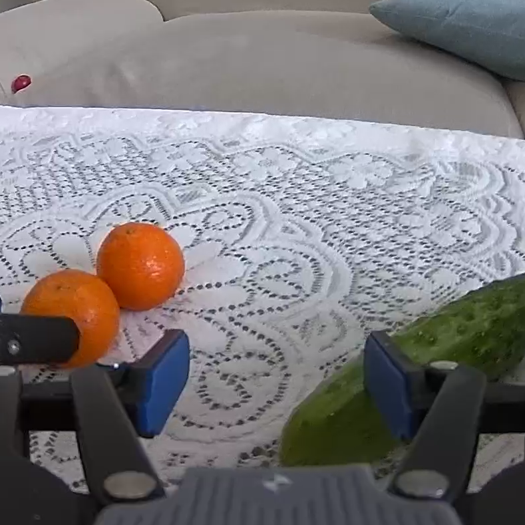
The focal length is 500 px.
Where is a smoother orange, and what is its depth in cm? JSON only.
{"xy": [138, 259], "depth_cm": 23.4}
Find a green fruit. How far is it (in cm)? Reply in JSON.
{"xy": [490, 328], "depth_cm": 18.1}
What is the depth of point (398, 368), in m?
0.106
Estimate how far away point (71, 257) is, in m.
0.288
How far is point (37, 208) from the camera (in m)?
0.345
